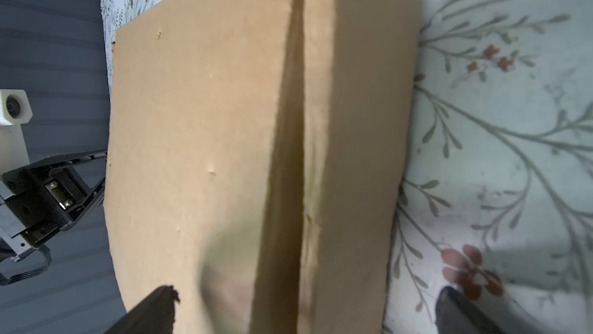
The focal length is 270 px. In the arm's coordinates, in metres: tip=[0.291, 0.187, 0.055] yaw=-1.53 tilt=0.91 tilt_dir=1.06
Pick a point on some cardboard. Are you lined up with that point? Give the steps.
Cardboard: pixel (251, 207)
Where the gripper would land, going straight down: (302, 301)
Error right in the image: about -0.002 m
Error up in the image: about 0.034 m
Image right, in the arm's axes = (cos(yaw), sin(yaw)) = (cos(-1.53), sin(-1.53)) = (0.041, -0.999)
Image up, in the arm's axes = (-sin(yaw), cos(yaw)) = (0.999, 0.041)
Move = error right * image right + error up * image up = -0.002 * (0.041, -0.999) + 0.034 * (0.999, 0.041) = (0.034, 0.003) m
Target = tip + move = (0.291, 0.187) + (0.034, 0.003) = (0.325, 0.190) m
Length of the move = sqrt(0.034^2 + 0.003^2) = 0.034 m
Lined up (within 0.02 m)? 0.034 >= 0.02, so no
